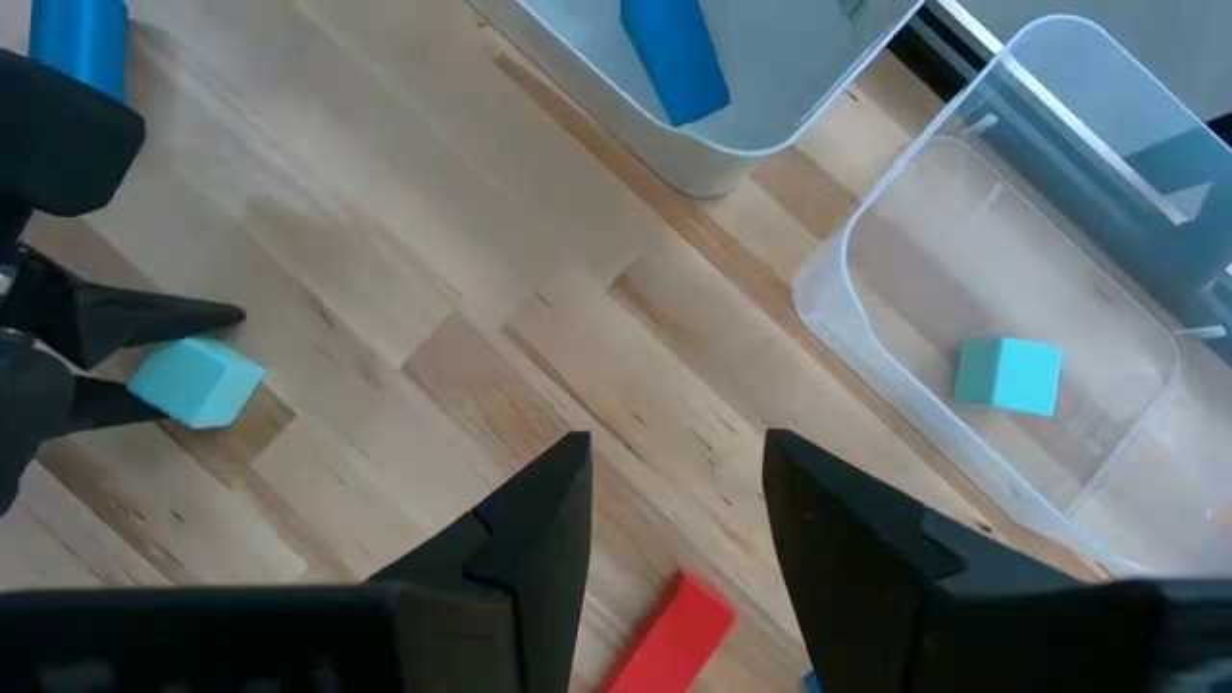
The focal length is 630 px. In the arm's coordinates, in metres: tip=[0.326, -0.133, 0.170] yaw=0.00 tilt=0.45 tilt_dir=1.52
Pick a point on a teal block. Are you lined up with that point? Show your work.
Teal block: pixel (1013, 376)
Going straight down, the gripper lands at: (641, 424)
Gap right in the picture ≈ 0.159 m
Gap up in the picture ≈ 0.022 m
Picture right, in the arm's axes = (cos(yaw), sin(yaw)) = (cos(0.00), sin(0.00)) = (1.000, 0.000)
Picture up, in the arm's axes = (-sin(yaw), cos(yaw)) = (0.000, 1.000)
Move = gap right × picture right + gap up × picture up = 0.159 × (1.000, 0.000) + 0.022 × (0.000, 1.000) = (0.159, 0.022) m
Target = tip + move = (0.326, -0.133) + (0.159, 0.022) = (0.485, -0.111) m
Length of the move = √(0.159² + 0.022²) = 0.161 m
Lined up (within 0.02 m)? 0.161 ≥ 0.02, so no
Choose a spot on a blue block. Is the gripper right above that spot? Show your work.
Blue block: pixel (672, 56)
Going straight down, the gripper lands at: (641, 424)
Gap right in the picture ≈ 0.013 m
Gap up in the picture ≈ 0.169 m
Picture right, in the arm's axes = (cos(yaw), sin(yaw)) = (cos(0.00), sin(0.00)) = (1.000, 0.000)
Picture up, in the arm's axes = (-sin(yaw), cos(yaw)) = (0.000, 1.000)
Move = gap right × picture right + gap up × picture up = 0.013 × (1.000, 0.000) + 0.169 × (0.000, 1.000) = (0.013, 0.169) m
Target = tip + move = (0.326, -0.133) + (0.013, 0.169) = (0.339, 0.036) m
Length of the move = √(0.013² + 0.169²) = 0.169 m
Lined up (within 0.02 m)? 0.169 ≥ 0.02, so no
